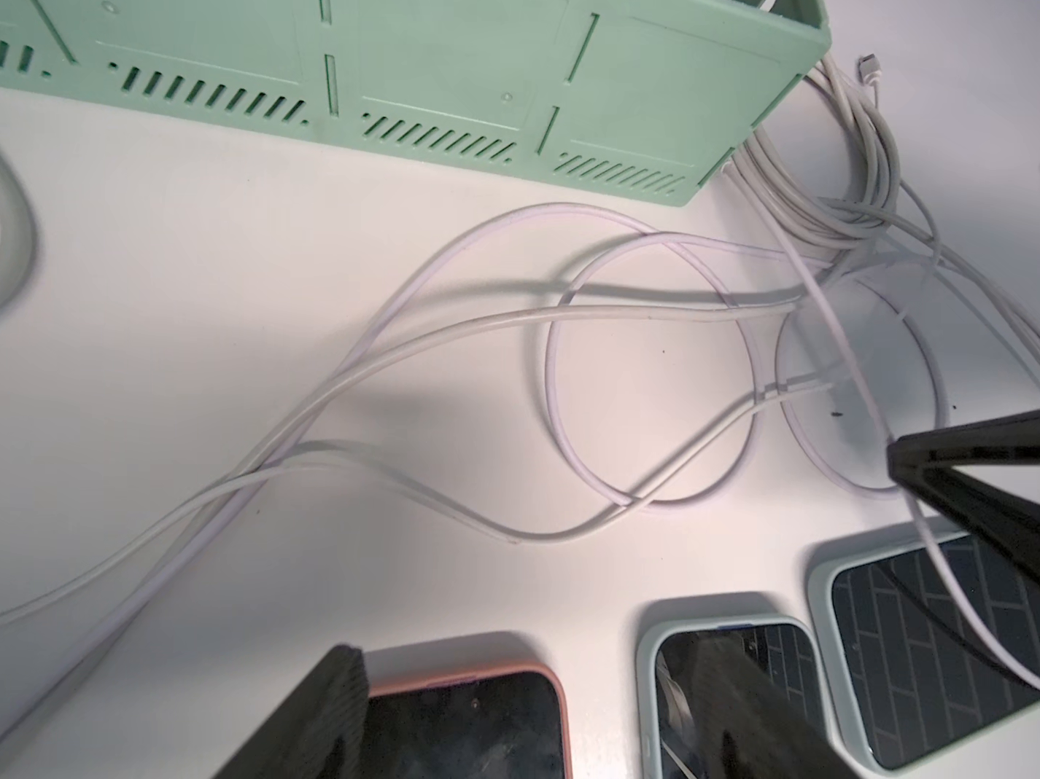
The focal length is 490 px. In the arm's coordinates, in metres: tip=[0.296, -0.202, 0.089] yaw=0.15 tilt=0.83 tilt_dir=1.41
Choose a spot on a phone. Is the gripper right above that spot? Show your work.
Phone: at (476, 722)
Going straight down, the gripper lands at: (459, 602)
Gap right in the picture ≈ 0.005 m
Gap up in the picture ≈ -0.031 m
Picture right, in the arm's axes = (cos(yaw), sin(yaw)) = (cos(0.15), sin(0.15)) = (0.989, 0.149)
Picture up, in the arm's axes = (-sin(yaw), cos(yaw)) = (-0.149, 0.989)
Move = gap right × picture right + gap up × picture up = 0.005 × (0.989, 0.149) + (-0.031) × (-0.149, 0.989) = (0.010, -0.030) m
Goal = tip + move = (0.296, -0.202) + (0.010, -0.030) = (0.306, -0.232) m
Distance to move = √(0.010² + (-0.030)²) = 0.032 m
Lined up (within 0.02 m)? 0.032 ≥ 0.02, so no
